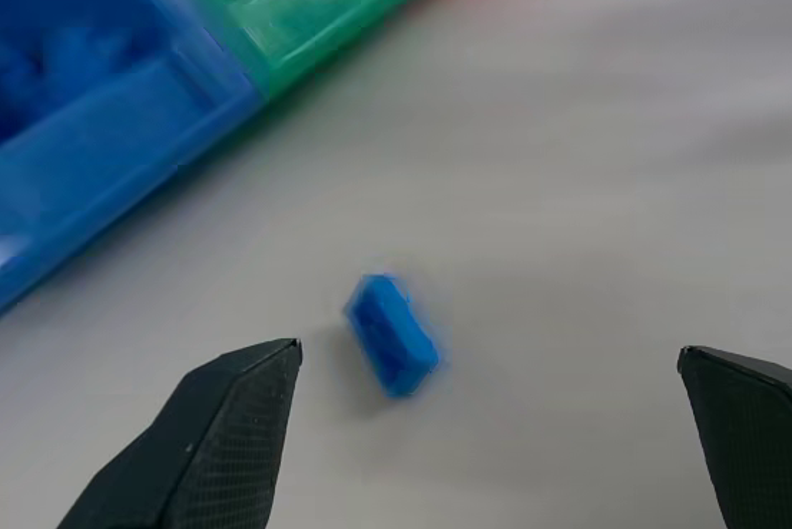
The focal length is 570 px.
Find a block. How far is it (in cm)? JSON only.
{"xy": [393, 336], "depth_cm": 15.2}
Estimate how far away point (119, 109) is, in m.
0.163
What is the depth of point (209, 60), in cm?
17.7
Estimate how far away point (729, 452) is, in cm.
8.3
